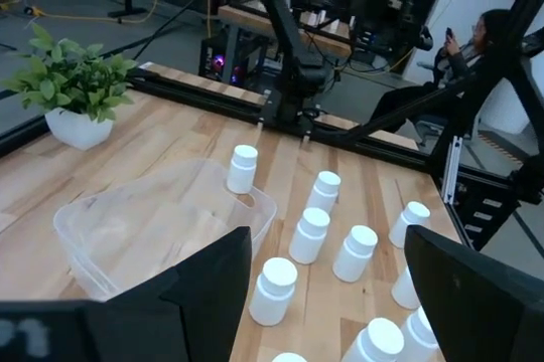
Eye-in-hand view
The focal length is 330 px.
Q1. Taking the cap @ 362,240 as reference, does the bottle @ 274,291 lie to the right or left of it in the picture?
A1. left

Q2. In terms of width, is the bottle @ 274,291 smaller than 2 cm? True or false?
A2. false

Q3. Given a 5 cm finger opening, is the cap @ 362,240 too wide? True or false?
A3. false

